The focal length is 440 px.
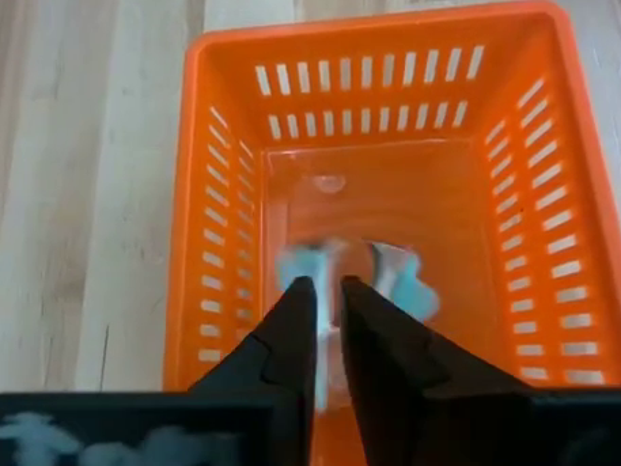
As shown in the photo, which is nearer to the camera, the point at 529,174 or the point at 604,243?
the point at 604,243

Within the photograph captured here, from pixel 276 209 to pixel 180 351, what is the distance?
0.078 meters

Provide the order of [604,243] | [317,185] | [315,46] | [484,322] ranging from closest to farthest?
[604,243], [315,46], [484,322], [317,185]

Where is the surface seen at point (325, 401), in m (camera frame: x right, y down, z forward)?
(0.005, 0.057, 0.149)

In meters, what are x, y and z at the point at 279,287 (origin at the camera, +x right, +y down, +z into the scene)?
(-0.012, 0.021, 0.168)

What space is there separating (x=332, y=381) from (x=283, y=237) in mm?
58

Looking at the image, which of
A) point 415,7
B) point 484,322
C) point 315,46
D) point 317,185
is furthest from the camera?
point 415,7

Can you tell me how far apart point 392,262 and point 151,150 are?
0.117 metres

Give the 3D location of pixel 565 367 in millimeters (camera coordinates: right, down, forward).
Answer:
(72, 38, 126)

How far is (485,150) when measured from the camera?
0.170m

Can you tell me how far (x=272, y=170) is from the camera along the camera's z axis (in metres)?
0.182

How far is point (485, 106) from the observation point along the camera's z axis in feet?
0.526

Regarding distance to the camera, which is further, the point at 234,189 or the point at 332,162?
the point at 332,162

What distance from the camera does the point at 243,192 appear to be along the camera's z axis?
16.3 centimetres

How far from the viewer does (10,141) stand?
0.201m

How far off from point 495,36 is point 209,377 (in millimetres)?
129

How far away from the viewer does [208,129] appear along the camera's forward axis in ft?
0.452

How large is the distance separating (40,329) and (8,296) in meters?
0.022

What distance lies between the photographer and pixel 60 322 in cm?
17.4

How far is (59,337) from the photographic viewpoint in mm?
173

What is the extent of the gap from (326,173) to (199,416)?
0.498ft

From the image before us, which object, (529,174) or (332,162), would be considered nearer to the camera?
(529,174)

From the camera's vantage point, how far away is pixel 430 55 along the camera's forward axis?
143 millimetres
